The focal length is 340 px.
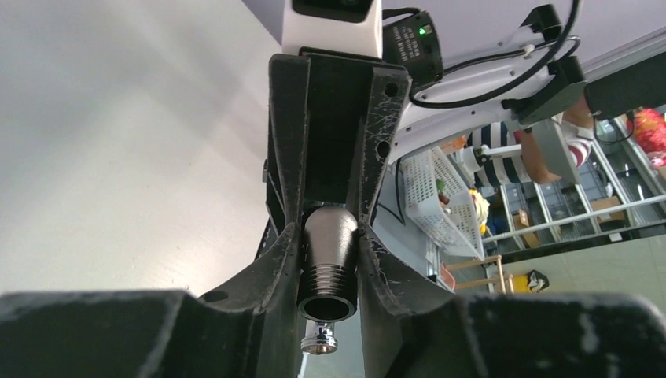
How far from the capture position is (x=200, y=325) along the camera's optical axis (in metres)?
0.04

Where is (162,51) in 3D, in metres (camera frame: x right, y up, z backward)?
(-0.231, 0.186, -0.456)

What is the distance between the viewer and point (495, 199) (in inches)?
171.87

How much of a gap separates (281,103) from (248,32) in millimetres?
517

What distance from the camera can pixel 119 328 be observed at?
0.03 m

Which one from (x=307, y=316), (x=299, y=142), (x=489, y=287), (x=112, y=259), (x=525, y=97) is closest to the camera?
(x=307, y=316)

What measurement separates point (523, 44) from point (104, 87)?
0.46 metres

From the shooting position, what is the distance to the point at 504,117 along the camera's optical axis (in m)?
0.43

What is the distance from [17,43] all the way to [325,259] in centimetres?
39.9

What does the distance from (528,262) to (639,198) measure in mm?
1276

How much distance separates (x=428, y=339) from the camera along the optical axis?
0.148 ft

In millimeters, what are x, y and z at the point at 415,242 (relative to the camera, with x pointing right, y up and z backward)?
(219, -143, -893)

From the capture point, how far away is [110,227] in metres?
0.34

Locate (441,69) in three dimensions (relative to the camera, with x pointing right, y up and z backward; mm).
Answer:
(87, 96, -271)

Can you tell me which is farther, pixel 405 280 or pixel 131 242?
pixel 131 242

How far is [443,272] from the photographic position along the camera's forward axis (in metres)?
0.97

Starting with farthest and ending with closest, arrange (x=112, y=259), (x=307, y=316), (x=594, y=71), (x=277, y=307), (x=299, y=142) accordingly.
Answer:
(x=594, y=71) > (x=112, y=259) > (x=299, y=142) > (x=307, y=316) > (x=277, y=307)

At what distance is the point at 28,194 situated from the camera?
29.3 cm

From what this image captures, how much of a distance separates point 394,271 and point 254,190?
1.435 ft

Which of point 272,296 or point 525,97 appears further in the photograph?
point 525,97

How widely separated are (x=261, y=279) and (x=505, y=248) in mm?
4582

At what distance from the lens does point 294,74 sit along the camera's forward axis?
0.588 feet

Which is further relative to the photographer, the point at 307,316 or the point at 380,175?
the point at 380,175
